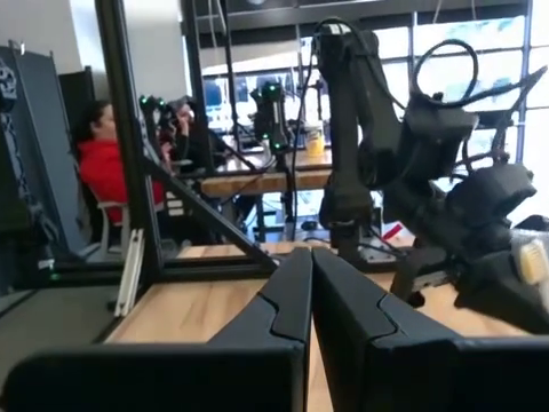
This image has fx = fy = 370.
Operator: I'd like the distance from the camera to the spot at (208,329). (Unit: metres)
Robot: 0.526 metres
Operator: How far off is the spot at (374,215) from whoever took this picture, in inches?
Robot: 25.7 inches
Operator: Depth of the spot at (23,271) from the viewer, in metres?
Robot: 0.704 metres
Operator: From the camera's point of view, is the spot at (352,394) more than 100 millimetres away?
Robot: No
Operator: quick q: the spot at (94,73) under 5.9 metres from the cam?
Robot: Yes
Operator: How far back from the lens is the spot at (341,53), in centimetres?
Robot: 52.9 centimetres
